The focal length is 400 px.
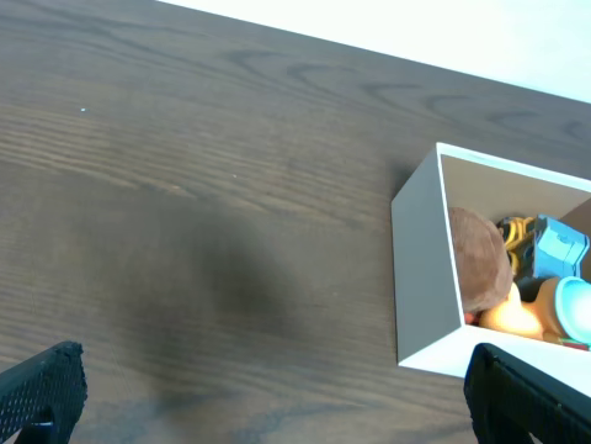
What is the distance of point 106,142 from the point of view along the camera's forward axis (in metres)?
0.42

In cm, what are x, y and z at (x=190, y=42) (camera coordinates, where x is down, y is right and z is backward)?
(-24.9, -14.7, -54.6)

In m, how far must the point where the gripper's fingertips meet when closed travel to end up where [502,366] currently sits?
0.05

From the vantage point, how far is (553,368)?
32.1cm

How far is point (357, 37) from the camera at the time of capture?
61.8cm

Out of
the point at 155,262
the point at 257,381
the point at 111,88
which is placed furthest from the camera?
the point at 111,88

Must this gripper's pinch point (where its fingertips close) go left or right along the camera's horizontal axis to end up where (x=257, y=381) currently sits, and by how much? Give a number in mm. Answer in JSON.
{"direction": "left", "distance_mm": 24}

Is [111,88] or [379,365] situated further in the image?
[111,88]

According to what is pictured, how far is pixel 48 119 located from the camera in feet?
1.37

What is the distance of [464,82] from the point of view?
65.3 centimetres

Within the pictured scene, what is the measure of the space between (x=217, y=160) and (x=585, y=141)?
573mm

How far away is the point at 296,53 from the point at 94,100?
0.29 m

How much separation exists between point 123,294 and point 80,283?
3.8 centimetres

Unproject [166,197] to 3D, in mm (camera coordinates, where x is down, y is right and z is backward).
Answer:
(-25, -132, -400)

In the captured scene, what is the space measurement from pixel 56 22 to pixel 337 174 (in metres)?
0.42

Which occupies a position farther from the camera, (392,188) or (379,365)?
(392,188)

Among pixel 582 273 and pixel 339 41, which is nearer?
pixel 582 273

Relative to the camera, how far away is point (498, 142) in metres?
0.59

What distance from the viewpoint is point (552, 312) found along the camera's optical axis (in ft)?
1.12

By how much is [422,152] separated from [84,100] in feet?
1.39

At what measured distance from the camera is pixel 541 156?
0.59m

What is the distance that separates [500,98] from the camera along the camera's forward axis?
2.143ft

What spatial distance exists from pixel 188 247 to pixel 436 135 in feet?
1.24

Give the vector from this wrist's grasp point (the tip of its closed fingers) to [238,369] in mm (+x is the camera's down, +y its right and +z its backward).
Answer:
(88, -41, -234)

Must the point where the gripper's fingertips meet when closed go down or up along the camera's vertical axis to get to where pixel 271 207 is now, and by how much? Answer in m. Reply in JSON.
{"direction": "up", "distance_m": 0.049}

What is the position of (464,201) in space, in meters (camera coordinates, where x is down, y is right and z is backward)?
(-0.022, 0.183, -0.447)

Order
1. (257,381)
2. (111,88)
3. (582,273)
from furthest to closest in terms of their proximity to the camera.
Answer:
(111,88), (582,273), (257,381)
